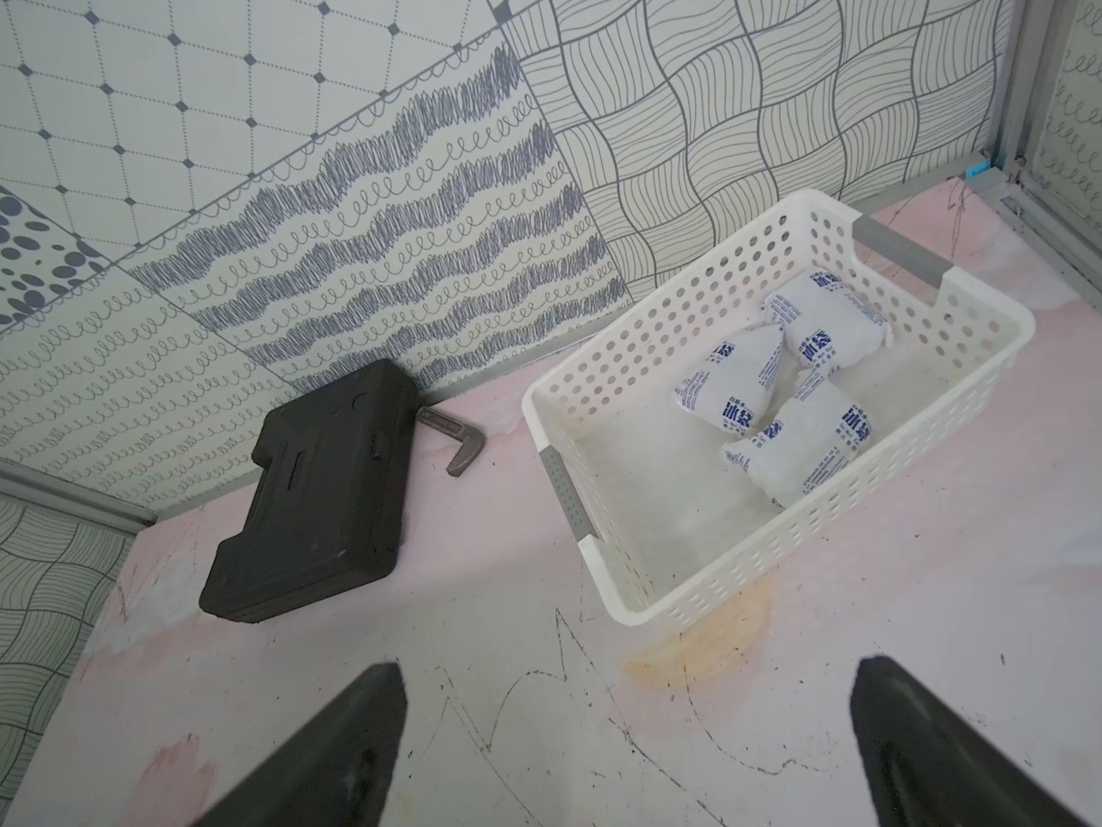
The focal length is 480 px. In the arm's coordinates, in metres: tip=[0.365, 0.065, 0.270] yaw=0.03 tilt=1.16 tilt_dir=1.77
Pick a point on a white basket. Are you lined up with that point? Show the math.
White basket: at (687, 587)
Spot straight below the gripper: (786, 769)
Gap right in the image ≈ -0.030 m
Gap up in the image ≈ 0.075 m
Image right, in the arm's axes = (cos(yaw), sin(yaw)) = (cos(0.03), sin(0.03)) = (1.000, 0.030)
Image up, in the arm's axes = (-sin(yaw), cos(yaw)) = (-0.030, 1.000)
Move = gap right * image right + gap up * image up = -0.030 * (1.000, 0.030) + 0.075 * (-0.030, 1.000) = (-0.032, 0.074) m
Target = tip + move = (0.365, 0.065) + (-0.032, 0.074) = (0.333, 0.139) m
Distance to move = sqrt((-0.032)^2 + 0.074^2) = 0.081 m
Lined up (within 0.02 m)? 0.081 >= 0.02, so no
